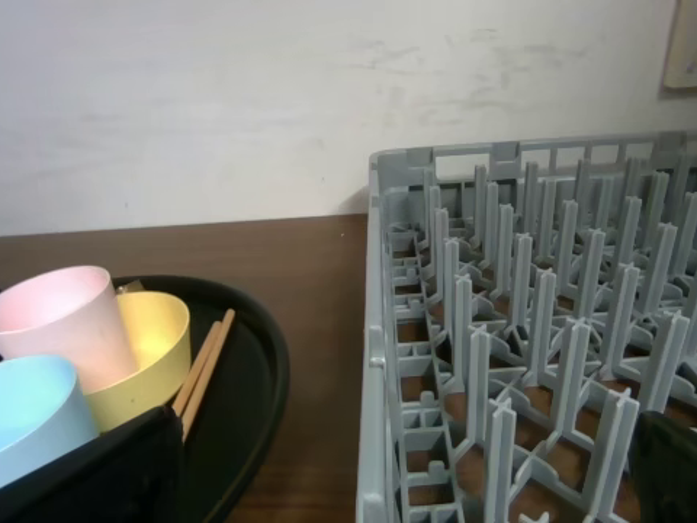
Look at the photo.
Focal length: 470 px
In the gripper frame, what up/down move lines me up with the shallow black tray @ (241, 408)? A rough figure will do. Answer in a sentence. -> Shift 16 cm down.
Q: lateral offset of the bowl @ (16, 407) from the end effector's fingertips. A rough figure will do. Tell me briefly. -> Roughly 21 cm left.
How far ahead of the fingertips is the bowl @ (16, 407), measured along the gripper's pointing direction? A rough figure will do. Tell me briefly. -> 13 cm more.
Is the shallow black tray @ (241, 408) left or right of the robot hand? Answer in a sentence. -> I'd say left.
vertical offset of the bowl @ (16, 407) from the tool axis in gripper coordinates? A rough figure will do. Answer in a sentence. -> It's 11 cm down in the gripper's frame.
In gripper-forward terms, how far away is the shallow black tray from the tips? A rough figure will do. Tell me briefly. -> The shallow black tray: 18 cm.
